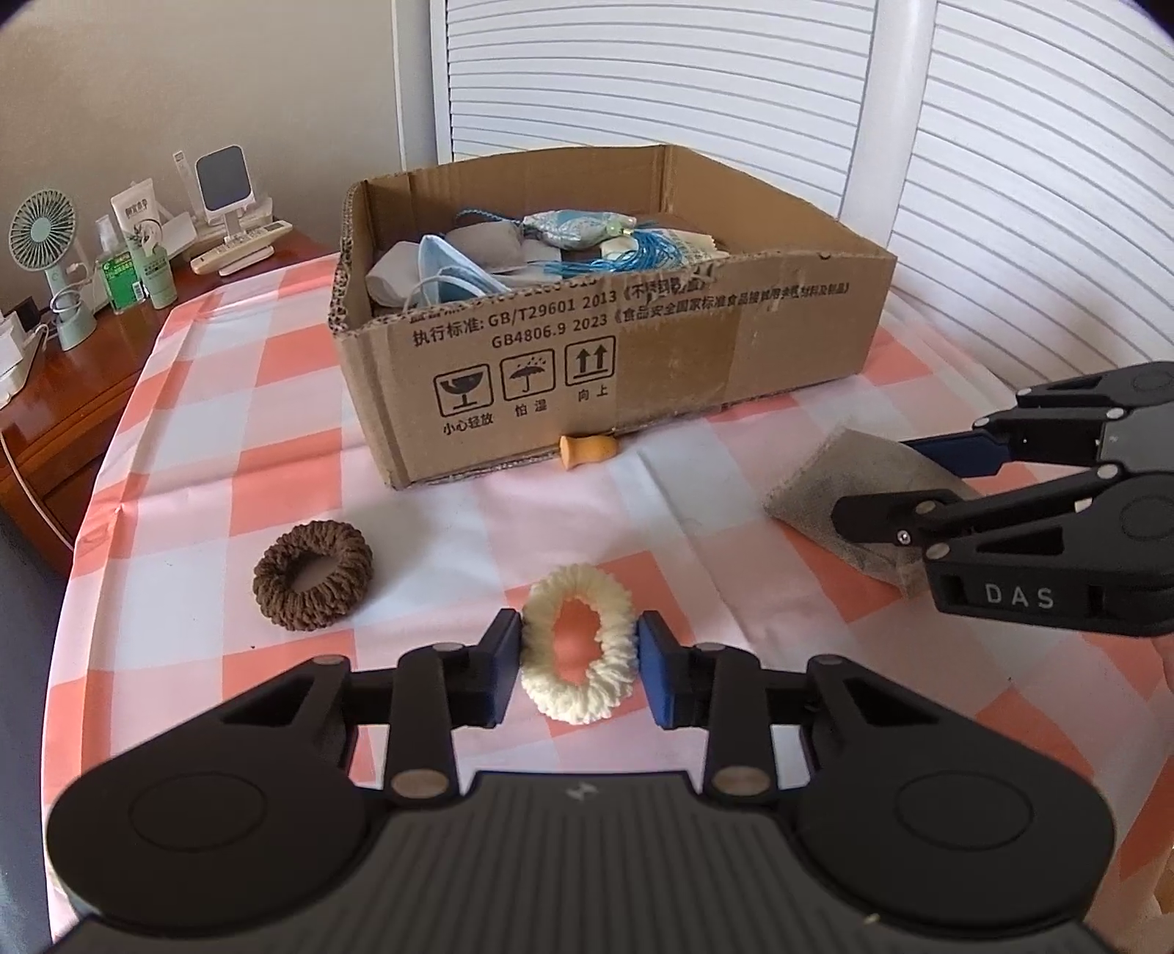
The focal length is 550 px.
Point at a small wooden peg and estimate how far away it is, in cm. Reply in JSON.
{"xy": [588, 450], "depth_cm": 22.1}
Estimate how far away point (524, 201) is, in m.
0.37
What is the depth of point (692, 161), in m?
0.36
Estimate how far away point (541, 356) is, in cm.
19.2
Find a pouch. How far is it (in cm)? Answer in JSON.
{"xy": [815, 485], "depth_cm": 20.9}
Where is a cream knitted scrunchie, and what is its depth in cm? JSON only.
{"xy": [566, 698], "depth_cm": 13.5}
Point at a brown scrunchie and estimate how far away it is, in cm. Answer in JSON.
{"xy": [312, 584], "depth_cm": 18.1}
